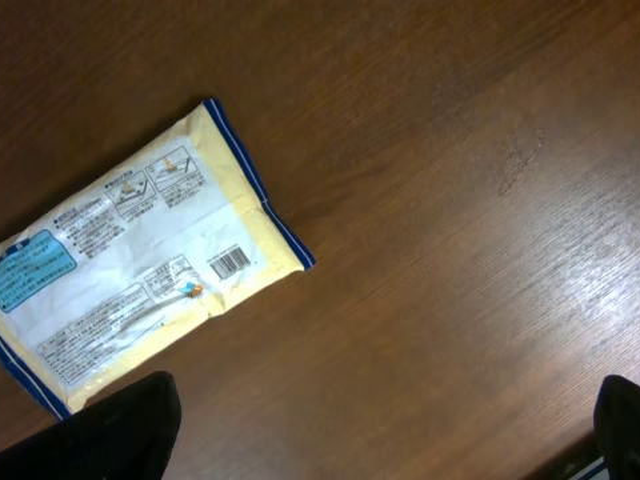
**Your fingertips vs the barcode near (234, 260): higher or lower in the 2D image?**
lower

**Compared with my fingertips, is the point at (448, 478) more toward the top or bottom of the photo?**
bottom

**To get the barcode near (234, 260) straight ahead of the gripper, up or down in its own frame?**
down

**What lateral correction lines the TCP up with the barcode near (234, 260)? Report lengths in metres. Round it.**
0.11 left

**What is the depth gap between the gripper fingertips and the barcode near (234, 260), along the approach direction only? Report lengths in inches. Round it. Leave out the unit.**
8

